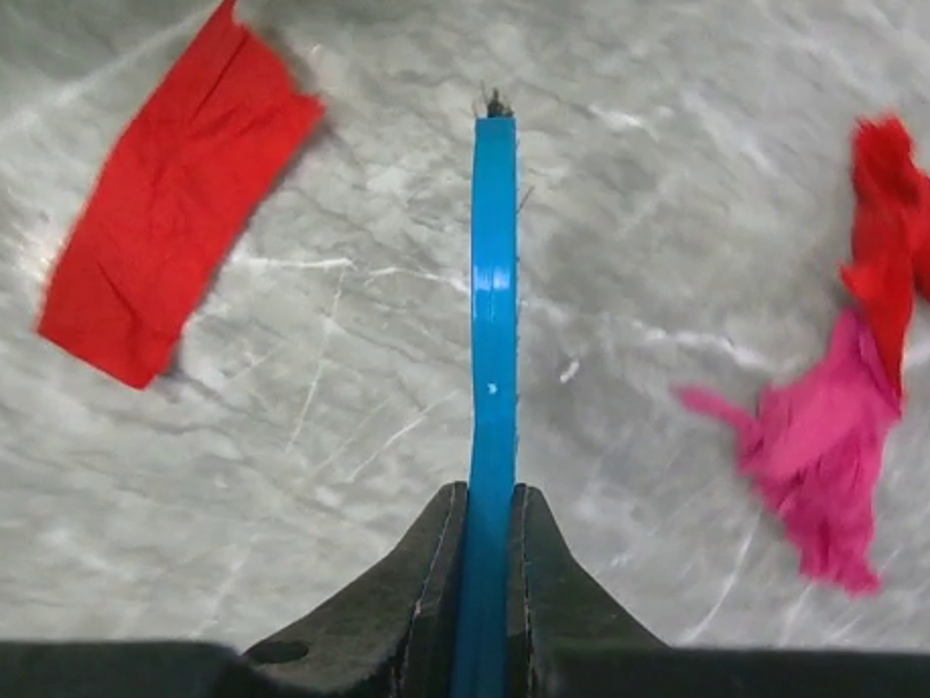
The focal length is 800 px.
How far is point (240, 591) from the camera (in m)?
0.284
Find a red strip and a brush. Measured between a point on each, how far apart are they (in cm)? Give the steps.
Red strip: at (175, 189), depth ≈ 24.6 cm
Brush: at (494, 291), depth ≈ 14.5 cm
Gap in the image plane ≈ 11.2 cm
Depth gap = 24.6 - 14.5 = 10.1 cm
Total distance = √(gap in the image plane² + depth gap²) = √(11.2² + 10.1²) = 15.1 cm
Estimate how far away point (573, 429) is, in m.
0.285
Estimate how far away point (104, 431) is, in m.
0.263
